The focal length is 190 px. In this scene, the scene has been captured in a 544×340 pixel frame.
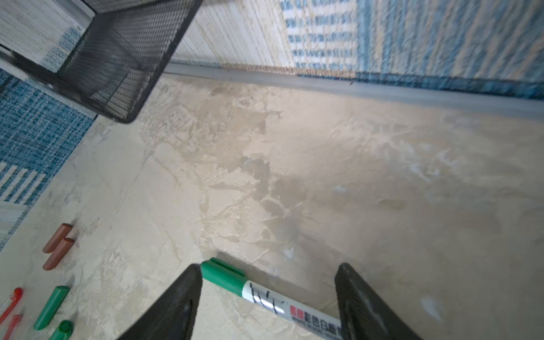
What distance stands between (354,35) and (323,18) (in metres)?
0.027

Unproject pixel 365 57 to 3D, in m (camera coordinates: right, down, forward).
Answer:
(0.082, -0.087, 0.162)

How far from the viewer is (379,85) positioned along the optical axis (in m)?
0.171

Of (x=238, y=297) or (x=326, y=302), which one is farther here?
(x=238, y=297)

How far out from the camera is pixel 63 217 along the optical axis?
0.958 ft

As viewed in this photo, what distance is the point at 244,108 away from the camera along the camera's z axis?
0.688ft

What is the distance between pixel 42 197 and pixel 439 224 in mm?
572

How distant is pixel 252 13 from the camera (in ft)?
0.605

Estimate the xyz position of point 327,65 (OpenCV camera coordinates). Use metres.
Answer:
(0.058, -0.094, 0.189)

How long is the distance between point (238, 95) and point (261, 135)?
0.068 meters

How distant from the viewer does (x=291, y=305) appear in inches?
4.56

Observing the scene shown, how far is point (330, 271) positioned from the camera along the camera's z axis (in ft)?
0.387

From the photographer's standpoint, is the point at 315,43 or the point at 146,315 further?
the point at 315,43

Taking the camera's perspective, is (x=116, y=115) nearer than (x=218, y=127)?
Yes

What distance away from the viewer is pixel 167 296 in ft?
0.236

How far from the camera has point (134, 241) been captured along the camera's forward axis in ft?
0.666

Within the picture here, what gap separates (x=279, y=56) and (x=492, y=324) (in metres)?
0.237
